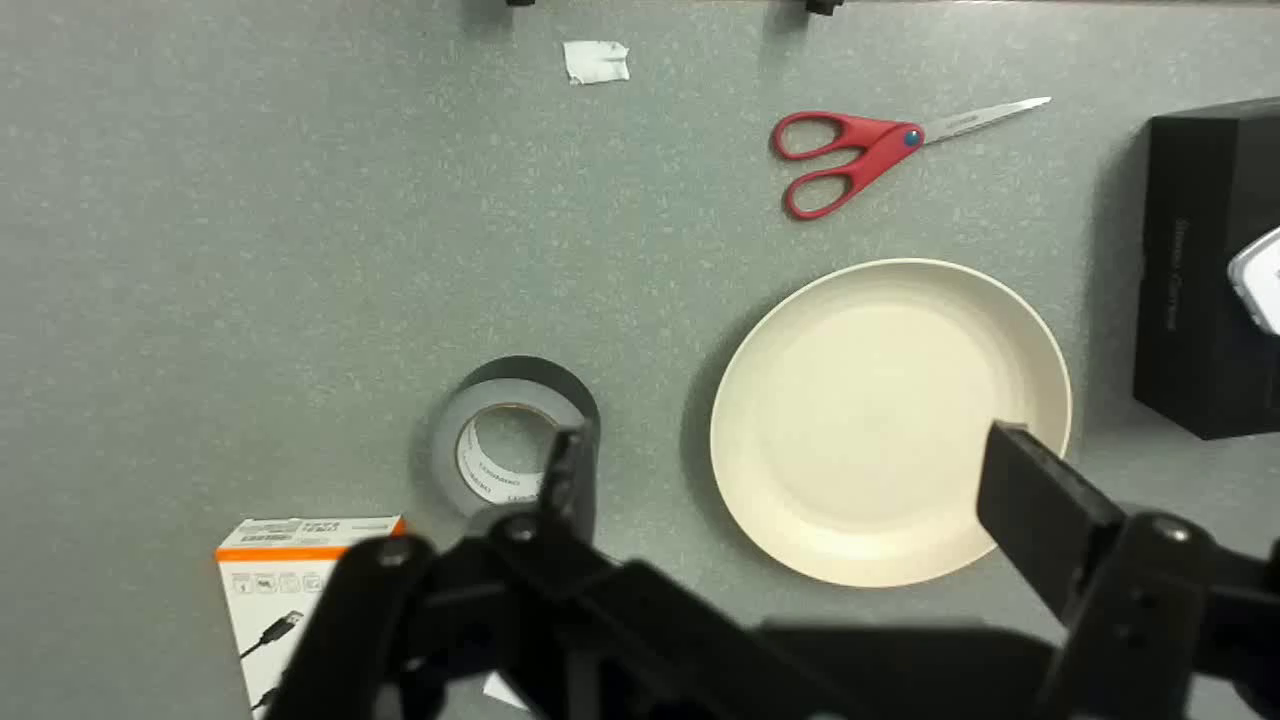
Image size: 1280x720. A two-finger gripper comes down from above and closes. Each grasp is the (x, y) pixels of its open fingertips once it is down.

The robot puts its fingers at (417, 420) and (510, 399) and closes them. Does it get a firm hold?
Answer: No

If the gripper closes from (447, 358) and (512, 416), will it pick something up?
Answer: Yes

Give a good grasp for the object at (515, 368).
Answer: [[445, 376], [493, 415]]

